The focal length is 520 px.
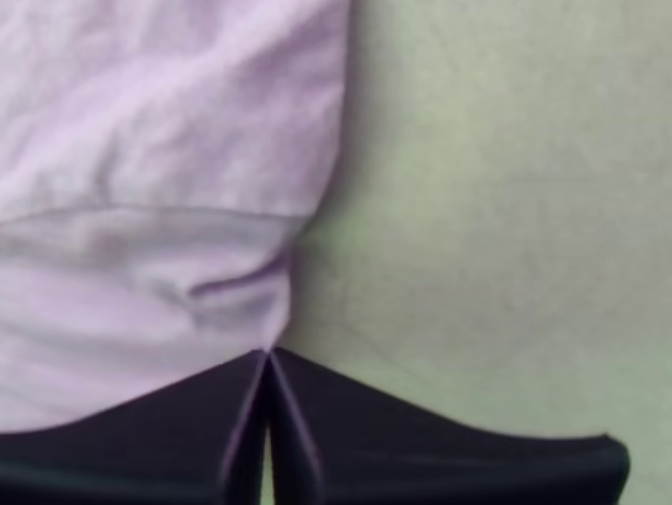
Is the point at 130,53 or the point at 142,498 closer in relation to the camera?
the point at 142,498

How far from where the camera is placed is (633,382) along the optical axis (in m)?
0.108

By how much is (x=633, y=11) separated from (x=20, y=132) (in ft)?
0.469

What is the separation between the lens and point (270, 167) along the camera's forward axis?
0.308ft

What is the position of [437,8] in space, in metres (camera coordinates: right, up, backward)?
(0.020, 0.045, -0.086)

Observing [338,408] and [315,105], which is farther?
[315,105]

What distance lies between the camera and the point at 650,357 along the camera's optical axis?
105mm

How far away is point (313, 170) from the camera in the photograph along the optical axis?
0.096 meters

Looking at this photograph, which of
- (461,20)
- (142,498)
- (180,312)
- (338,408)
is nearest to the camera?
(142,498)

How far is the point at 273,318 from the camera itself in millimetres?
109

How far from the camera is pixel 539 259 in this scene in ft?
0.332

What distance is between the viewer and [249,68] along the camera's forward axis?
90mm

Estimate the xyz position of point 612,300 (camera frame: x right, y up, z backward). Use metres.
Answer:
(0.061, -0.011, -0.101)

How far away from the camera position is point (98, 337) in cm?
12.1

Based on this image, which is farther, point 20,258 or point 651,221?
point 20,258

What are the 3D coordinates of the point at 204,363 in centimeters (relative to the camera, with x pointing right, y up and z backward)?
(-3.1, -2.6, -11.7)

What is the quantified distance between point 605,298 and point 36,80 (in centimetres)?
14.1

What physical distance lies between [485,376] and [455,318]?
0.058ft

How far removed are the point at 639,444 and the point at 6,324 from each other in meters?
0.182

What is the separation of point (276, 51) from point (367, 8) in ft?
0.063

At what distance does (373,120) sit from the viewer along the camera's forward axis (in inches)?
3.81

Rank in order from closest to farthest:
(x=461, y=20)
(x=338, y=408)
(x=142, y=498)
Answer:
1. (x=142, y=498)
2. (x=338, y=408)
3. (x=461, y=20)
